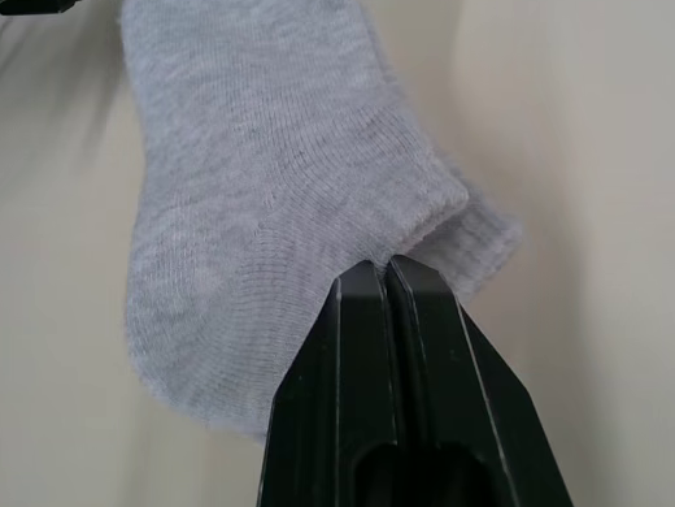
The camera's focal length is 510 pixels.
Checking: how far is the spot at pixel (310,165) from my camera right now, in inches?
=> 4.6 in
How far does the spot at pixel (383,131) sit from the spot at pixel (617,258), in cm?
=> 5.9 cm
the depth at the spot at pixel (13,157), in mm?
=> 236 mm
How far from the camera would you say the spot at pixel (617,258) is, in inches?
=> 4.4 in
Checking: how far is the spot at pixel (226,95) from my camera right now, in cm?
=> 14.0 cm
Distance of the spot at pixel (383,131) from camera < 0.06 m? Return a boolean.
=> false
